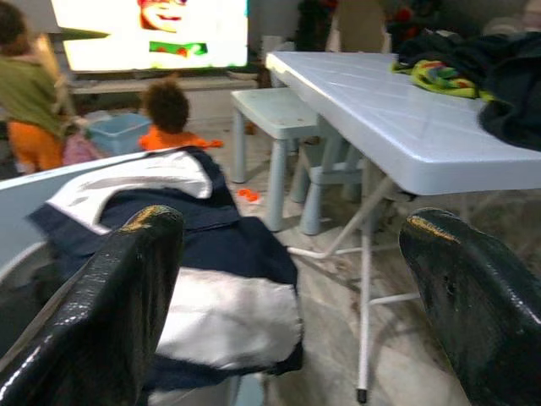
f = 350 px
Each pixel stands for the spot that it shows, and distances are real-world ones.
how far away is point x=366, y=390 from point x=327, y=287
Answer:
37.0 cm
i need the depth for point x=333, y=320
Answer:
106.5 cm
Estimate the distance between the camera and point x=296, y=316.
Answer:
38.7 cm
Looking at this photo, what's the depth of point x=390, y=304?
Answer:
113.3 cm
